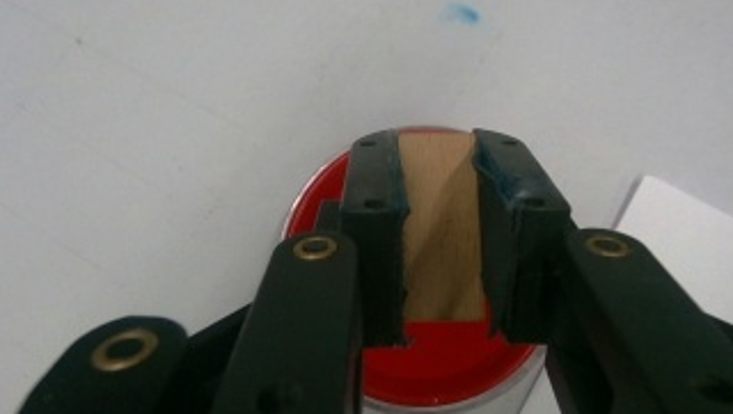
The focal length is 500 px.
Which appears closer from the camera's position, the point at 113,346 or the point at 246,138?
the point at 113,346

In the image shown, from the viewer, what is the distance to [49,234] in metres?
0.167

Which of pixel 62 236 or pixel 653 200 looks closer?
pixel 653 200

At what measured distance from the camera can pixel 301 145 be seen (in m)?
0.164

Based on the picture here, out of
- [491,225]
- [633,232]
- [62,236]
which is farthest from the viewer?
[62,236]

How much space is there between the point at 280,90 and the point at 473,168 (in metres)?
0.094

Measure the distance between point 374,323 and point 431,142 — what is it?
0.037 meters

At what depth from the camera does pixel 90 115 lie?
0.178 metres

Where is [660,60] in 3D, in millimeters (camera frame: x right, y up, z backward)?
(97, 49, -156)

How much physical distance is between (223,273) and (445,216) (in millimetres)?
85

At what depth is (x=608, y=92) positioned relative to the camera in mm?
155

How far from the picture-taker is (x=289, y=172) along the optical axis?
0.531ft

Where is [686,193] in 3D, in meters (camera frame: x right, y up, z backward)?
(0.097, 0.004, -0.142)

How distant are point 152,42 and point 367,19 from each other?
7.7 cm

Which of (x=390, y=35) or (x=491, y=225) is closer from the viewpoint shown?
(x=491, y=225)

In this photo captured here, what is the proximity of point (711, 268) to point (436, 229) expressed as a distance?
9.5 cm

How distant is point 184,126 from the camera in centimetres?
17.1

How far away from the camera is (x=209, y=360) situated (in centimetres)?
7.0

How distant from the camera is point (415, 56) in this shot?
0.168m

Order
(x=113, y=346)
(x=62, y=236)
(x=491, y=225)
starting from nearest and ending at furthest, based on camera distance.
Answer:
(x=113, y=346) → (x=491, y=225) → (x=62, y=236)

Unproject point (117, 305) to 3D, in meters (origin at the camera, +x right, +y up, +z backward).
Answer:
(-0.075, -0.030, -0.157)

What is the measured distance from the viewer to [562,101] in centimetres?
15.6

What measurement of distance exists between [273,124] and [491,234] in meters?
0.099
